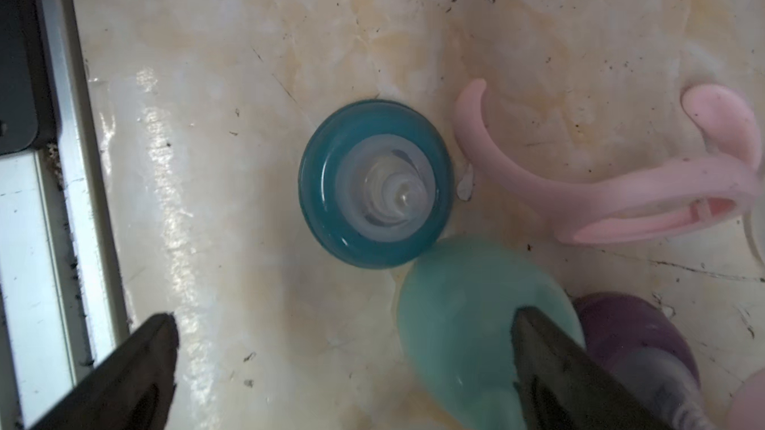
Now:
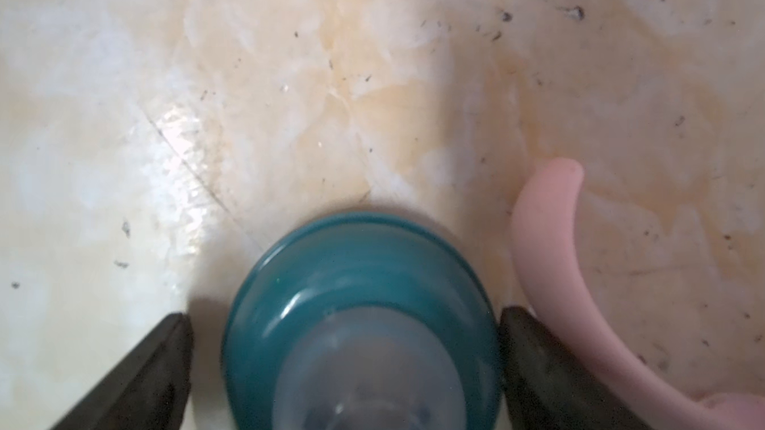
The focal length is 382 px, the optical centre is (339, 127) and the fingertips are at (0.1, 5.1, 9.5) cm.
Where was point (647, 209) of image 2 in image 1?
[533, 108]
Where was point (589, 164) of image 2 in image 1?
[497, 82]
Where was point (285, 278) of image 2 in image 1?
[333, 132]
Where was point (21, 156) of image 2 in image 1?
[177, 67]
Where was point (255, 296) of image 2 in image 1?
[315, 148]
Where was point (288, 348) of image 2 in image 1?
[343, 157]
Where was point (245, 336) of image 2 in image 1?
[311, 171]
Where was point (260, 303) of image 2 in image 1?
[318, 150]
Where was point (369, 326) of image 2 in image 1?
[383, 142]
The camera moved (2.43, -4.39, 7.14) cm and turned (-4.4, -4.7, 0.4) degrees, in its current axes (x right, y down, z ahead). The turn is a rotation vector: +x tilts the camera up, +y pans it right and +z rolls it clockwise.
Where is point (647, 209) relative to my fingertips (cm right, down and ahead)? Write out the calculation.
In image 1: (533, 108)
Lens distortion: small
Without the rotation = (533, 108) rotated by (4.4, 4.7, -0.4) degrees = (576, 75)
Shift in y = 75 - 209 = -134 px
Pixels from centre = 75 - 127 = -52 px
Depth = (focal length * move down - pixels from centre * move ahead) / shift = (382 * (-4.39) - (-52) * 7.14) / (-134) = (-1676.98 - (-371.28)) / (-134) = -1305.7 / (-134) = 9.7 cm
Right of the camera = (x - centre x) * depth / focal length = (647 - 339) * 9.7 / 382 = 7.8 cm
Down from the camera = (y - centre y) * depth / focal length = (209 - 127) * 9.7 / 382 = 2.1 cm
From the fingertips = (right, down, depth) - fingertips = (7.8, 2.1, 9.7) - (0.1, 5.1, 9.5) = (7.7, -3.0, 0.2) cm
Between the fingers? no
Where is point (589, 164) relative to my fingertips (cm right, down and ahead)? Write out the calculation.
In image 1: (497, 82)
Lens distortion: small
Without the rotation = (497, 82) rotated by (4.4, 4.7, -0.4) degrees = (537, 48)
Shift in y = 48 - 164 = -116 px
Pixels from centre = 48 - 127 = -79 px
Depth = (focal length * move down - pixels from centre * move ahead) / shift = (382 * (-4.39) - (-79) * 7.14) / (-116) = (-1676.98 - (-564.06)) / (-116) = -1112.92 / (-116) = 9.6 cm
Right of the camera = (x - centre x) * depth / focal length = (589 - 339) * 9.6 / 382 = 6.3 cm
Down from the camera = (y - centre y) * depth / focal length = (164 - 127) * 9.6 / 382 = 0.9 cm
From the fingertips = (right, down, depth) - fingertips = (6.3, 0.9, 9.6) - (0.1, 5.1, 9.5) = (6.2, -4.2, 0.1) cm
Between the fingers? no
